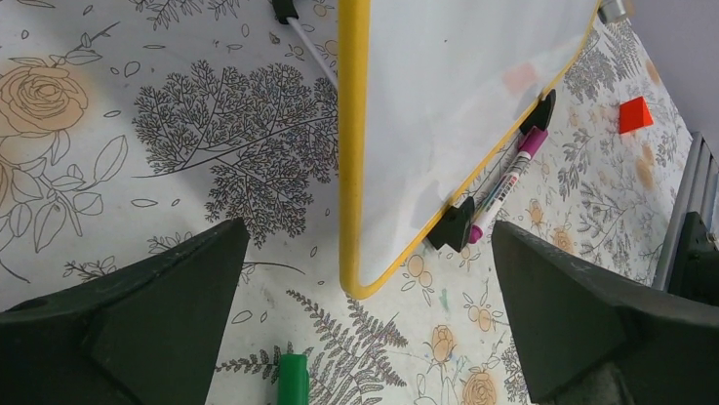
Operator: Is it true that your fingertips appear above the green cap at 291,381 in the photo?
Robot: Yes.
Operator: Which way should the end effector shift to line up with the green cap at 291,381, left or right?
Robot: Left.
